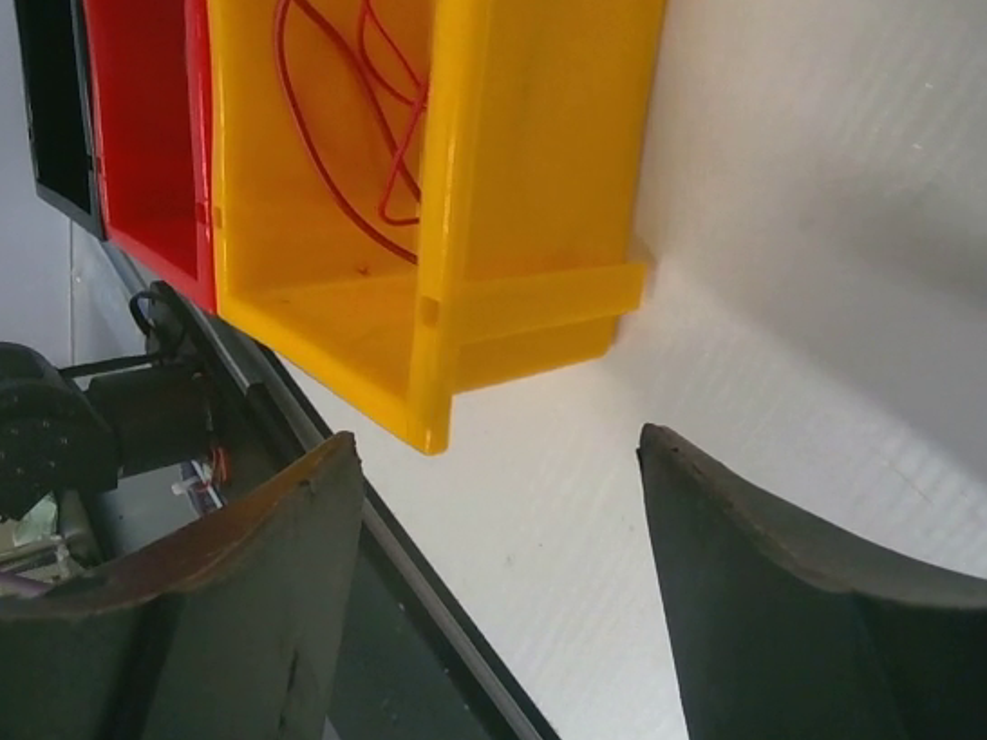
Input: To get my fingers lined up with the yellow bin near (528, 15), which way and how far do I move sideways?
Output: Right by 6 millimetres
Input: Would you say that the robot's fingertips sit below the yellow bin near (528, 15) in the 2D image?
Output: Yes
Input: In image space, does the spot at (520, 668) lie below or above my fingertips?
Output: Below
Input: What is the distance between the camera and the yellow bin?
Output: Roughly 147 millimetres
